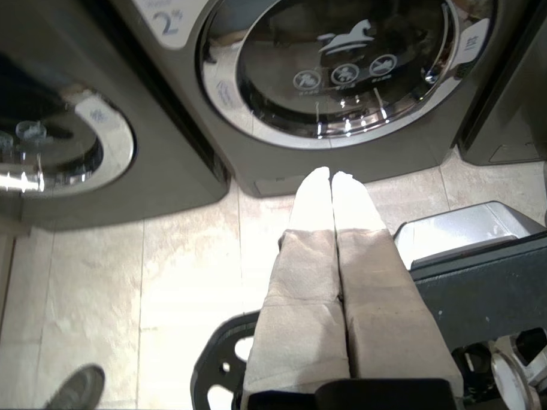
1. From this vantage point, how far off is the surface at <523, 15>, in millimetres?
Approximately 715 millimetres.
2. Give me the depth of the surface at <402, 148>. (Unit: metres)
Roughly 1.067 metres from the viewpoint.
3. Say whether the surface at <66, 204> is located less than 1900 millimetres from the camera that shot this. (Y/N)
Y
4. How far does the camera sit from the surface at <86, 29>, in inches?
It's about 24.9 inches away.
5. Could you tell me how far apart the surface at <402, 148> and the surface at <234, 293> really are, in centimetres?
Just about 66.9 centimetres.
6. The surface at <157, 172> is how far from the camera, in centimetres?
Looks like 106.9 centimetres.
